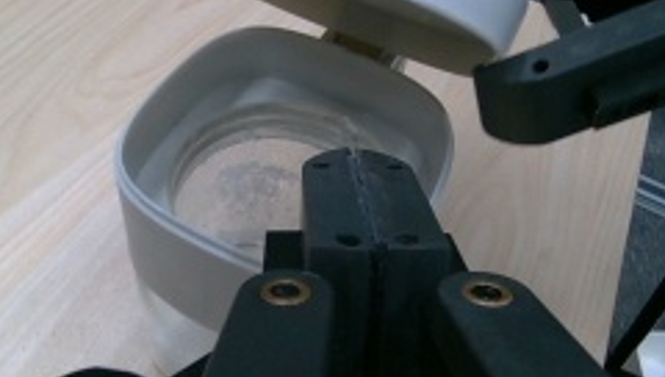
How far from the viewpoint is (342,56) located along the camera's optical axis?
0.564 ft

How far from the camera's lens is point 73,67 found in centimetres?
29.5

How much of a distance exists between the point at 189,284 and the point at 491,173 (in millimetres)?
201

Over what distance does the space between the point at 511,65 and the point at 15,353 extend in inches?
7.38

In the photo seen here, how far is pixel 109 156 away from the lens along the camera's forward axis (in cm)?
26.4

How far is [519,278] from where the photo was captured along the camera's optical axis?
0.848ft

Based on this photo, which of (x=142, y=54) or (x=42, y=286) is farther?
(x=142, y=54)

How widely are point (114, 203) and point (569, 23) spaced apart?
299 millimetres

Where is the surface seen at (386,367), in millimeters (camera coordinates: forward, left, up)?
(82, -7, -24)

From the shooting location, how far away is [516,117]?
0.117 metres

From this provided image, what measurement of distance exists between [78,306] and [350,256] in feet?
0.560

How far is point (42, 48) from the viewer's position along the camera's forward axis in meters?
0.300

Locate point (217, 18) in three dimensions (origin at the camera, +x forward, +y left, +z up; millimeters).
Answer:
(337, 64, 95)

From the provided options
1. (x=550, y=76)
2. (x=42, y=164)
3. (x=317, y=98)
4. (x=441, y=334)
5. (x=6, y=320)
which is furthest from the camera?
(x=42, y=164)

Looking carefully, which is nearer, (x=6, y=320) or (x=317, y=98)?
(x=317, y=98)

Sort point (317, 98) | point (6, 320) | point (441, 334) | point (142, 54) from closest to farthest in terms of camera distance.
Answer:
point (441, 334)
point (317, 98)
point (6, 320)
point (142, 54)

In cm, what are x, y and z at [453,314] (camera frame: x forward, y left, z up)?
(6.9, -1.4, -1.4)

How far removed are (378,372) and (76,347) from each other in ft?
0.531

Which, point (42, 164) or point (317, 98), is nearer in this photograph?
point (317, 98)

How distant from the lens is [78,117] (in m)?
0.275

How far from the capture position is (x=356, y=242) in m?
0.085

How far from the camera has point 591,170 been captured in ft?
1.010
